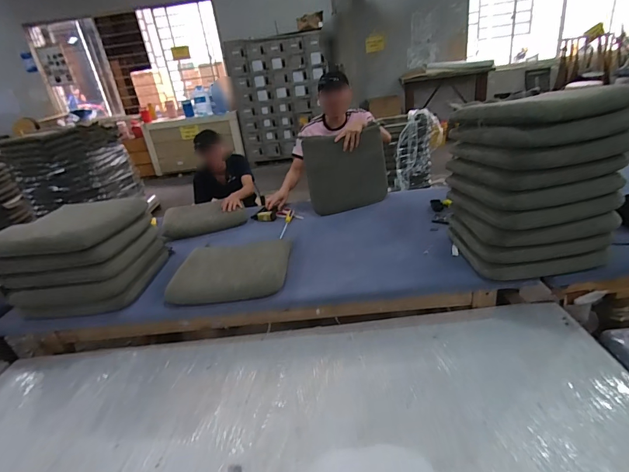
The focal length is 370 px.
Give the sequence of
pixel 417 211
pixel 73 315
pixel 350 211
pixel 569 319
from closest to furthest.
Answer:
1. pixel 569 319
2. pixel 73 315
3. pixel 417 211
4. pixel 350 211

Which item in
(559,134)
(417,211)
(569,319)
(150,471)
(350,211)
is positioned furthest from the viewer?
(350,211)

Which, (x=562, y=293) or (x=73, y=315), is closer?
(x=562, y=293)

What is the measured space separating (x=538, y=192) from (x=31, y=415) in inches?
67.26

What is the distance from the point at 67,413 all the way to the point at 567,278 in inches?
66.73

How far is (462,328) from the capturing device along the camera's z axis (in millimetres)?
1253

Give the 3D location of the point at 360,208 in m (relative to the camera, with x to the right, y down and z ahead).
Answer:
(0.254, -0.147, 2.005)

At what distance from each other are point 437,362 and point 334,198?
1049 mm

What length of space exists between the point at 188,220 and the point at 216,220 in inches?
5.52

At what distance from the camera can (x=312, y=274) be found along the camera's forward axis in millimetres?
1367

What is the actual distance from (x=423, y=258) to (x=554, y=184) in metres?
0.495

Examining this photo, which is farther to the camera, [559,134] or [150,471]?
[559,134]

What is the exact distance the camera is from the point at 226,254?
1.535 meters

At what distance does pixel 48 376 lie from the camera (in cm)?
130.2

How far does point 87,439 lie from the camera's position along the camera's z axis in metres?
1.049

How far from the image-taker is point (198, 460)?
3.115 feet

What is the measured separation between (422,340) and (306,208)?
3.635 feet

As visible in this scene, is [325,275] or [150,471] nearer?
[150,471]

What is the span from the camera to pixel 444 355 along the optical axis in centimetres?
114.7

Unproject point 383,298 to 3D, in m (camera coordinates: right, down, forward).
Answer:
(0.266, 0.237, 1.395)

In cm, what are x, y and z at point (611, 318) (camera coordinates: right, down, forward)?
(116.2, 32.3, 141.2)

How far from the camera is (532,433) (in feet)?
2.913

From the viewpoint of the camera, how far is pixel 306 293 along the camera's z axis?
1368 millimetres
